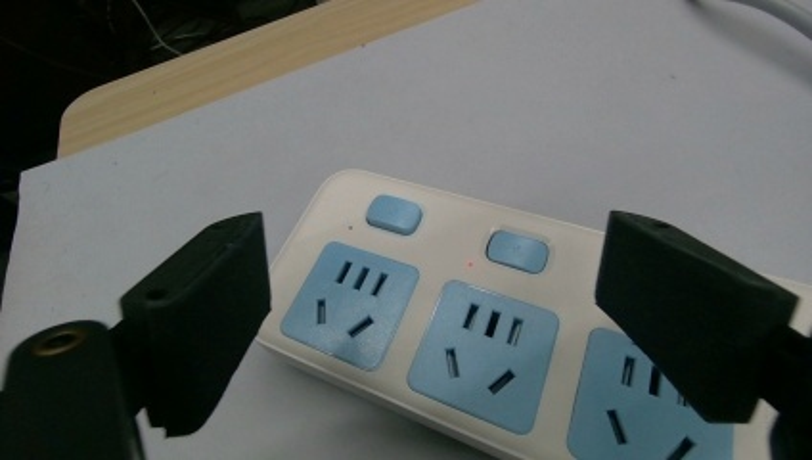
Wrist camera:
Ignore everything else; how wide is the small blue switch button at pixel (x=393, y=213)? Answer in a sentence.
The physical width of the small blue switch button at pixel (x=393, y=213) comes out to 0.5 in.
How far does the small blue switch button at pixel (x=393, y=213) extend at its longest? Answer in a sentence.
The estimate for the length of the small blue switch button at pixel (x=393, y=213) is 0.7 in.
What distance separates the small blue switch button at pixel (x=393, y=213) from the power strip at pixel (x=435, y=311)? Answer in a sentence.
The segment joining the small blue switch button at pixel (x=393, y=213) and the power strip at pixel (x=435, y=311) has a length of 1.4 in.
